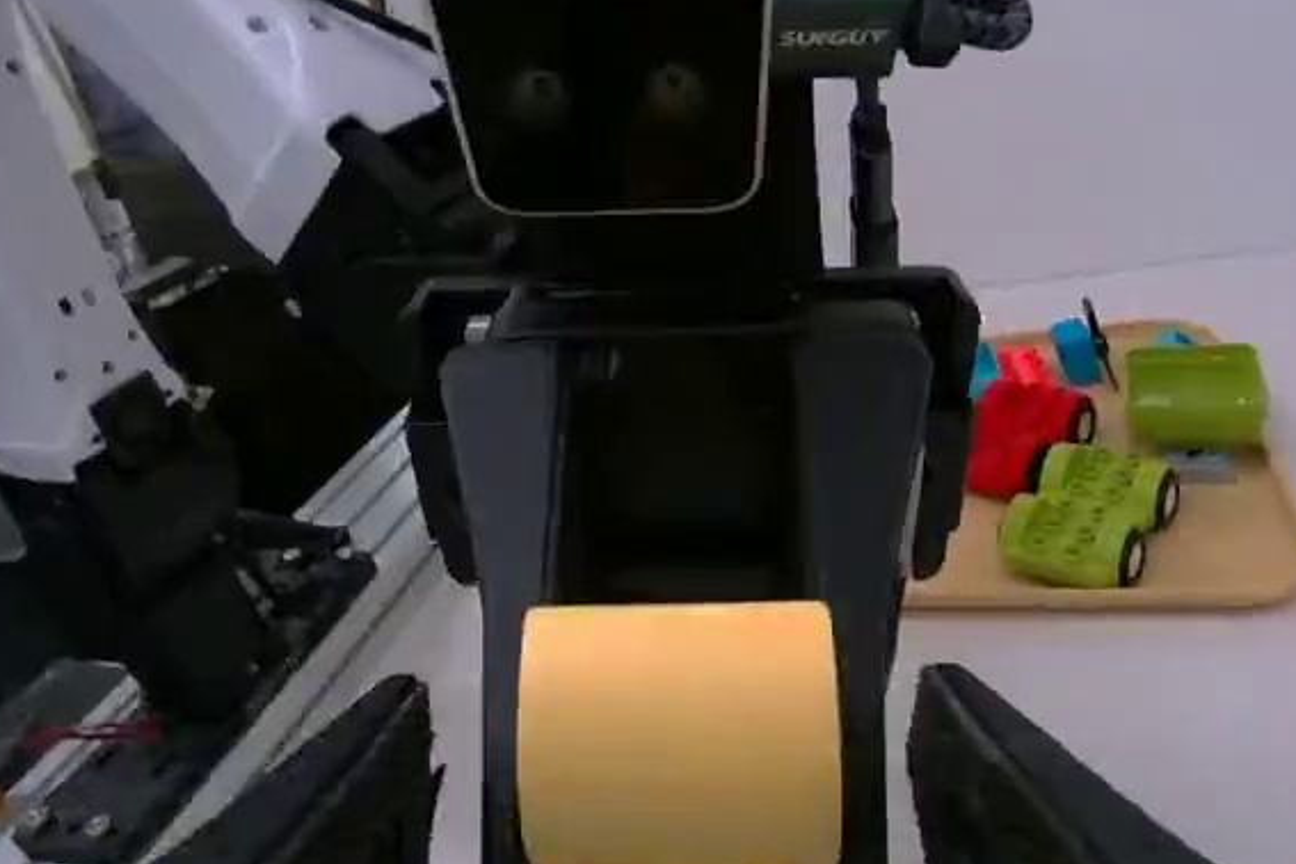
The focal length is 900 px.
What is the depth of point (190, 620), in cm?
41.9
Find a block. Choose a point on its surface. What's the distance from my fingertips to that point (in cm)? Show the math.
Where the fingertips would meet: pixel (676, 718), depth: about 9.5 cm
Block: pixel (680, 746), depth: about 8.6 cm
Forward = object depth - fingertip depth = 8.6 - 9.5 = -0.9 cm
Right of the fingertips: about 0.0 cm
Down from the fingertips: about -0.1 cm
Straight-line distance = sqrt(forward^2 + right^2 + down^2) = sqrt((-0.9)^2 + 0.0^2 + (-0.1)^2) = 0.9 cm
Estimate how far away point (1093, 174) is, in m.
0.68
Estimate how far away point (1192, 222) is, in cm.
68.0
